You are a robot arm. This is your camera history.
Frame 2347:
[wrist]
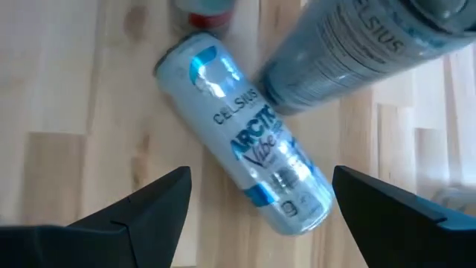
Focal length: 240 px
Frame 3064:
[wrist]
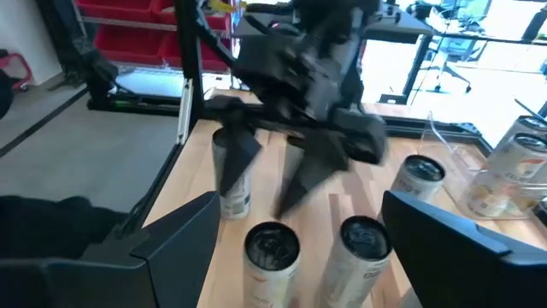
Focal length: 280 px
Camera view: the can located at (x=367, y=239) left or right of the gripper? Right
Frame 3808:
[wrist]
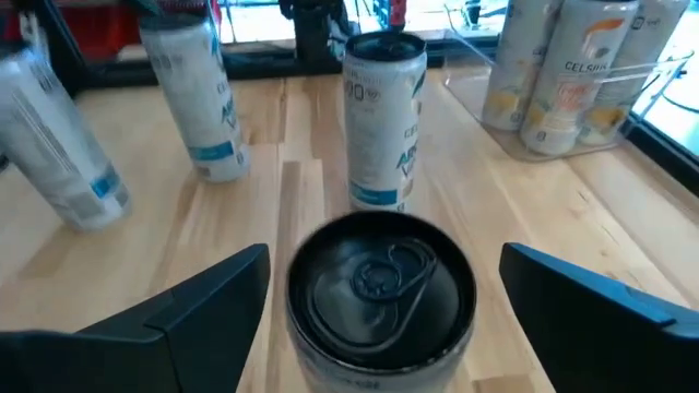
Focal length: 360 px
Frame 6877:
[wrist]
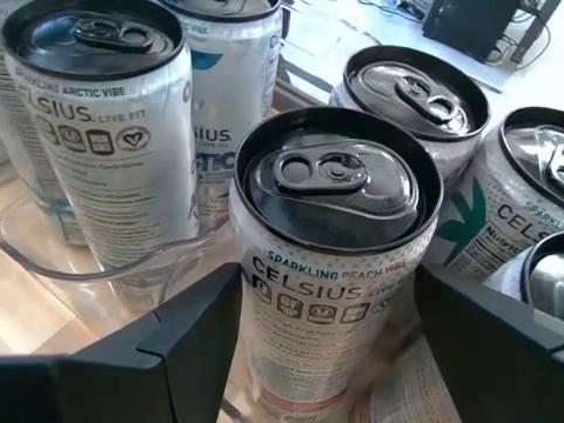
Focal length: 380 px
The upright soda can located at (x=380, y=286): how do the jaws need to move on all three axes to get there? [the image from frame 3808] Left: 0.4 centimeters, then down: 0.2 centimeters, then back: 1.2 centimeters
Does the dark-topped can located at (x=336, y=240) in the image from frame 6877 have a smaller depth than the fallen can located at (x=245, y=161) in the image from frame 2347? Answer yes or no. Yes
